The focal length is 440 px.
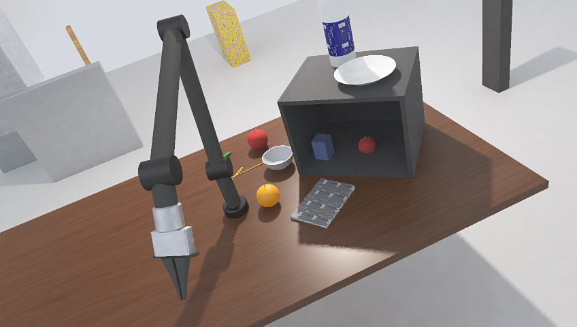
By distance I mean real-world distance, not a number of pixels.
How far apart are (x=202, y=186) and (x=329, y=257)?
2.103 feet

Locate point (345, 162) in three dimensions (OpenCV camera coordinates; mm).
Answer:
(199, -4, 1536)

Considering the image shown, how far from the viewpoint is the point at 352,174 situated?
1484 millimetres

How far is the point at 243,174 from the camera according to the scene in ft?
5.45

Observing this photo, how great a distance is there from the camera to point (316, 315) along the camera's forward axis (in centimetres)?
202.7

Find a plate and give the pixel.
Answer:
[365, 70]

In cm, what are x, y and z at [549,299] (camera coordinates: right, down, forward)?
(106.7, 55.5, 181.1)

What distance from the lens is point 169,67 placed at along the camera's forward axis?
1105 mm

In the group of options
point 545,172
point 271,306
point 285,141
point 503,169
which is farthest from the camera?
point 545,172

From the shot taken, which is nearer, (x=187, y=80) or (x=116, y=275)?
(x=187, y=80)

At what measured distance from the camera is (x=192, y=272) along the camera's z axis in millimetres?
1320

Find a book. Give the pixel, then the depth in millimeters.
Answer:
(323, 203), 1404 millimeters

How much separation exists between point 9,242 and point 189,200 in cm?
72.7

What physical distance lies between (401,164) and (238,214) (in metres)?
0.56

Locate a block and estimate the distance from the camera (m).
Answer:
[322,146], 1.541 m

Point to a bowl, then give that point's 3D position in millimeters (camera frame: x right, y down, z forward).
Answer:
(277, 157), at (-40, -22, 1672)

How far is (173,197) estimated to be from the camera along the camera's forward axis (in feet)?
3.05

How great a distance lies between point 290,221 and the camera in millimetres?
1389

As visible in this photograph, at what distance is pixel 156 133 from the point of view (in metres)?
0.97

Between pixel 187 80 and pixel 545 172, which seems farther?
pixel 545 172

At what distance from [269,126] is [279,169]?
35.2 cm
